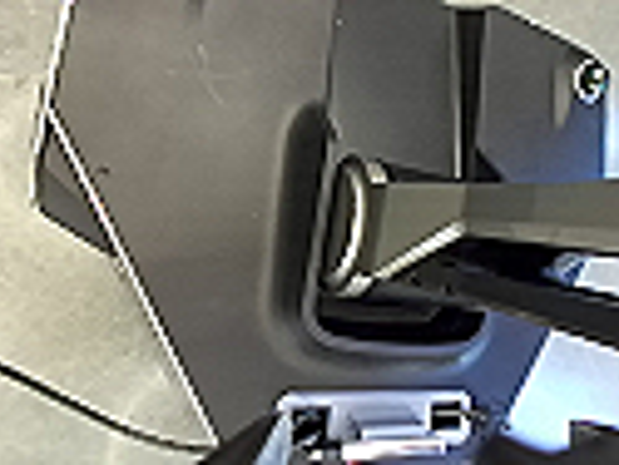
how far is it the spot at (195, 378) to the spot at (121, 234)
I need it in centimetres. 13.3 centimetres.
From this vantage point, how far off is the spot at (200, 309)? I need it in centimetres. 39.1 centimetres.
What depth would a depth sensor at the camera report for the spot at (121, 234)? I need it in centimetres. 37.8 centimetres.
depth of the spot at (245, 160)
I need it in centimetres. 41.4 centimetres.
